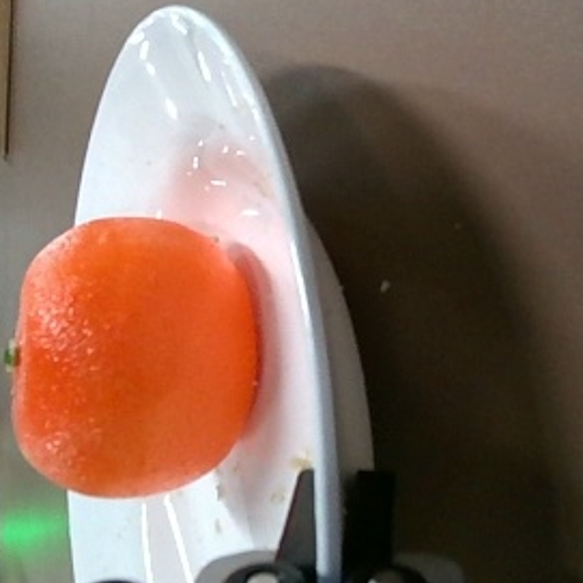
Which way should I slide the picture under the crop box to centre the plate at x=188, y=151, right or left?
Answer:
right
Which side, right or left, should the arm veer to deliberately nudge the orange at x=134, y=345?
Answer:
left
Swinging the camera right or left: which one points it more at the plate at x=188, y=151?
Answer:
left
